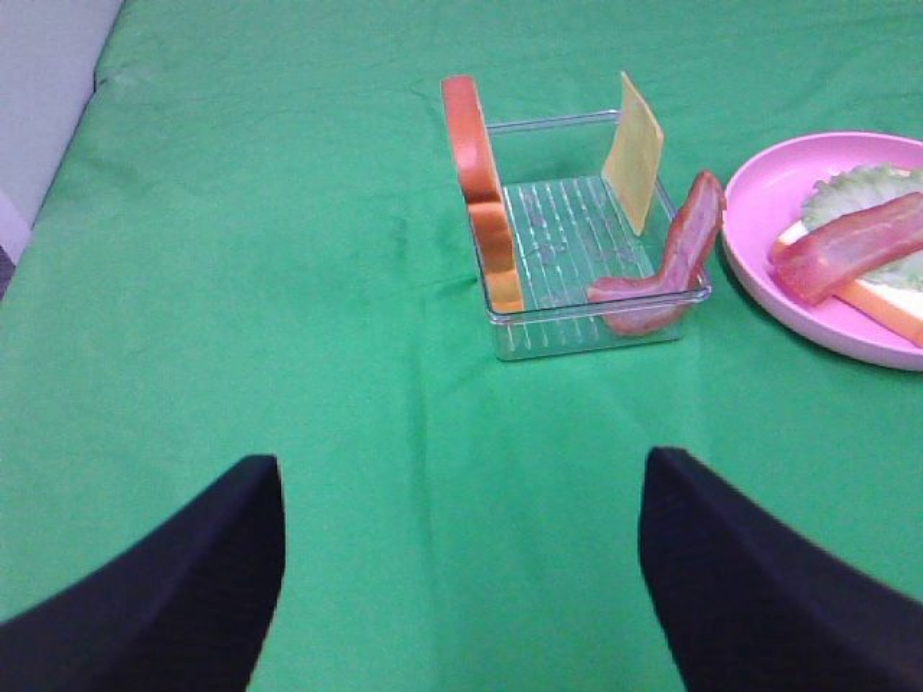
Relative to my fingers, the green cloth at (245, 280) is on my left.
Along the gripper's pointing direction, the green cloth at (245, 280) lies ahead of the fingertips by 14.9 inches.
